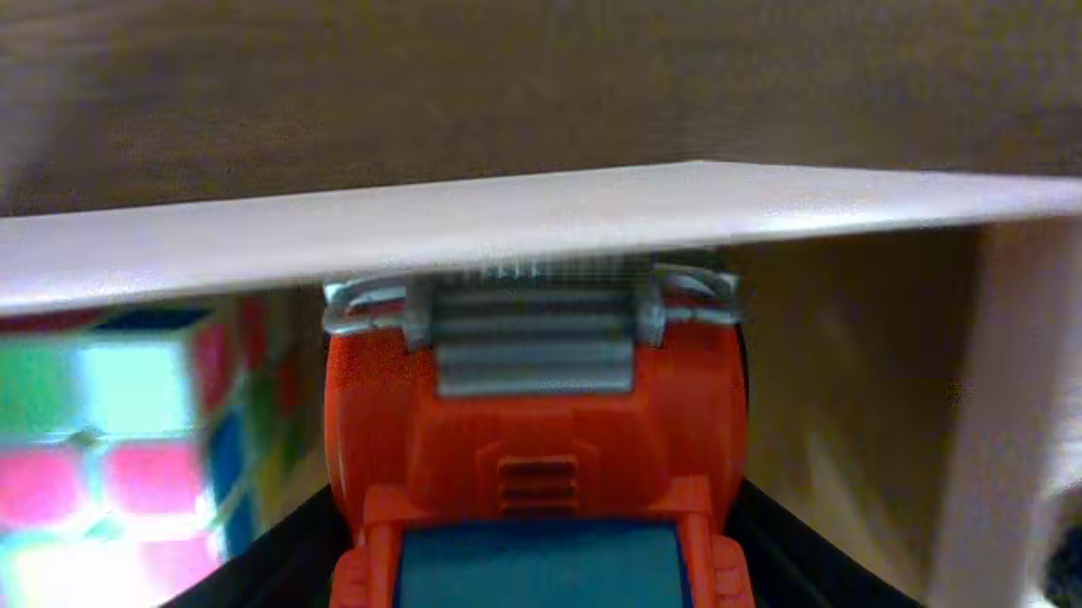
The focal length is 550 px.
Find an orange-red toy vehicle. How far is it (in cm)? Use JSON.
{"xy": [533, 423], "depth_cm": 6.8}
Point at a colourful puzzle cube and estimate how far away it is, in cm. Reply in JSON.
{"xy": [119, 423], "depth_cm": 9.2}
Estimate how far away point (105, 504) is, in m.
0.10
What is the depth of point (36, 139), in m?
0.13
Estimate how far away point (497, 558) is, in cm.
6.9
